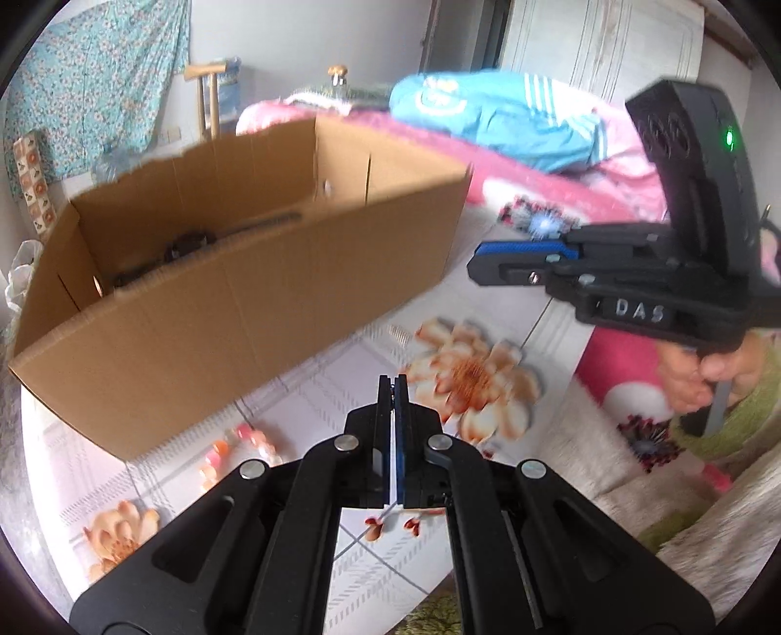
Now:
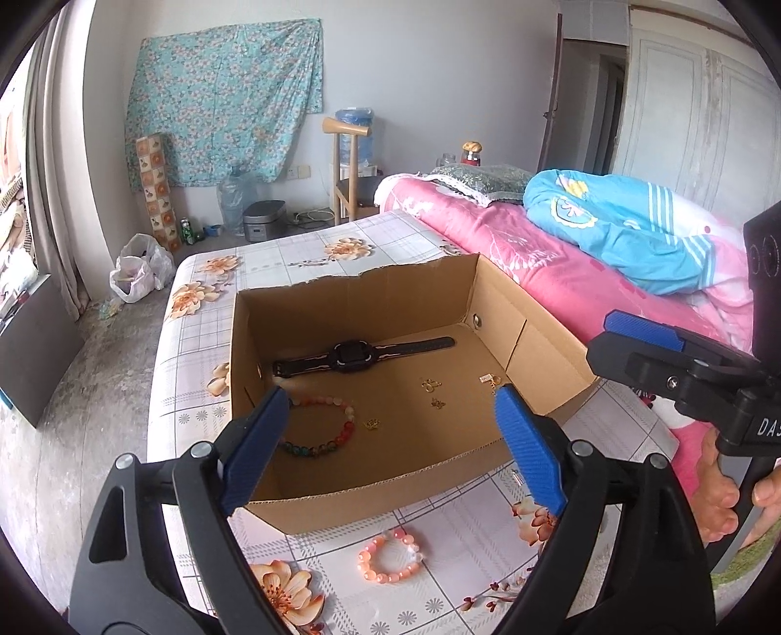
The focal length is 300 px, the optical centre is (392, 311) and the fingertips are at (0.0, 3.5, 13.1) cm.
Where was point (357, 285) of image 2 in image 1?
[183, 165]
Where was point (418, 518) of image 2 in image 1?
[269, 407]
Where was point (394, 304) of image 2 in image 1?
[228, 180]
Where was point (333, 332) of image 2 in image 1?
[168, 225]
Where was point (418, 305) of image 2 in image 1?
[255, 178]
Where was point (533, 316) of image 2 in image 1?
[374, 146]
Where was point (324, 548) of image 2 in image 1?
[166, 472]
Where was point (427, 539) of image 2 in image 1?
[286, 436]
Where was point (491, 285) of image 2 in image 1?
[332, 140]
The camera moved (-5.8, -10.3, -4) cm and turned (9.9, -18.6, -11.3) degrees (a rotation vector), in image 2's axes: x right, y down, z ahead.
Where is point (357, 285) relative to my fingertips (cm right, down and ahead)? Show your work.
In image 1: (183, 165)
Lens distortion: too large to triangulate
Depth by eye ≈ 33.0 cm
Right of the camera = (x − centre x) × depth / focal length = (357 − 392) × 33.0 / 300 = -3.9 cm
Down from the camera = (y − centre y) × depth / focal length = (285 − 311) × 33.0 / 300 = -2.9 cm
Offset = (right, down, depth) − fingertips = (-3.9, -2.9, 33.0) − (0.0, 3.5, 13.1) = (-3.9, -6.4, 19.9) cm
Would the fingertips close on that exact spot? no
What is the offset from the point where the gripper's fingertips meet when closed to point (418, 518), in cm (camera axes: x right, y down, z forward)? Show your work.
In image 1: (269, 407)
Lens distortion: too large to triangulate
Depth by eye ≈ 22.0 cm
Right of the camera ≈ 2.2 cm
Down from the camera ≈ 18.4 cm
Offset = (right, down, depth) − fingertips = (2.2, 18.4, 22.0) − (0.0, 3.5, 13.1) = (2.2, 14.9, 8.9) cm
Would the fingertips close on that exact spot? no
